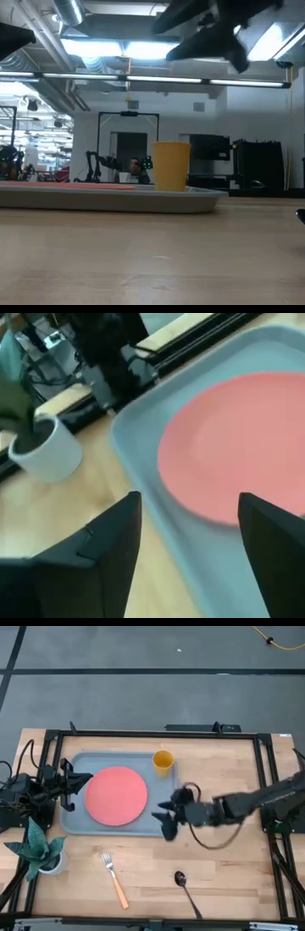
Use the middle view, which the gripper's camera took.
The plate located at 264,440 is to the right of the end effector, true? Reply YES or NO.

YES

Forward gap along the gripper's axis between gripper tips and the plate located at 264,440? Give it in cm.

25.4 cm

